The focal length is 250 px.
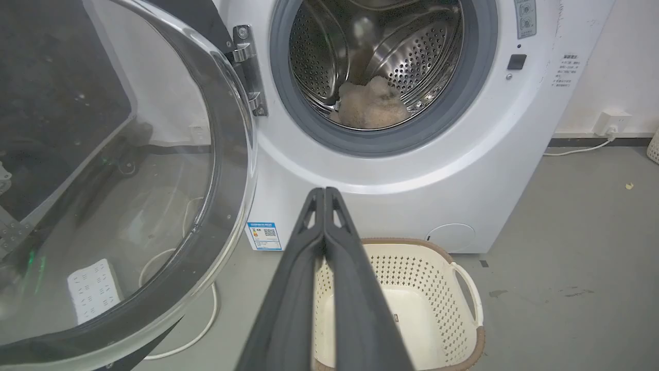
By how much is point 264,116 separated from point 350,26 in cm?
42.5

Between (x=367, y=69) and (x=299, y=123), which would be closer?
(x=299, y=123)

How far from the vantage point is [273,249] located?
0.667 metres

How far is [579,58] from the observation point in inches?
13.45

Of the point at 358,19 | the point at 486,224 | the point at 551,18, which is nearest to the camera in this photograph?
the point at 551,18

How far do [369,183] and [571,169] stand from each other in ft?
2.994

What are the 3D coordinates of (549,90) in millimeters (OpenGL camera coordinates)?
(342, 138, -374)

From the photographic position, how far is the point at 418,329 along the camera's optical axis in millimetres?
525

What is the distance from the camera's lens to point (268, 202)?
561 millimetres

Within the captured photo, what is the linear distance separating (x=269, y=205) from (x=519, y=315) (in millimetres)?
608

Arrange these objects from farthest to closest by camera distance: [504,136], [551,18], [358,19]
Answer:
[358,19] > [504,136] > [551,18]

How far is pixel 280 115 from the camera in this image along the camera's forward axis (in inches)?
17.79

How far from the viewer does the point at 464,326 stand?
423 millimetres

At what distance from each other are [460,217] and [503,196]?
9.5cm

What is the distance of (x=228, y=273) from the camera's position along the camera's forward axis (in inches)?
26.11

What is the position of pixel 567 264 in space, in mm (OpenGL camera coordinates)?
(618, -218, -622)

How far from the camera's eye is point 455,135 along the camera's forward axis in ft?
1.487

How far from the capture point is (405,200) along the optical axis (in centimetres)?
53.2

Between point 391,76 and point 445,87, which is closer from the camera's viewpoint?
point 445,87

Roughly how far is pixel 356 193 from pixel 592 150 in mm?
1146

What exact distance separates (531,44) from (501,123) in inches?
4.95

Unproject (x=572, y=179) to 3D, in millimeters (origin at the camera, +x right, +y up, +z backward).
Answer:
(878, 1, -866)

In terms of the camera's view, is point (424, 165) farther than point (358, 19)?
No
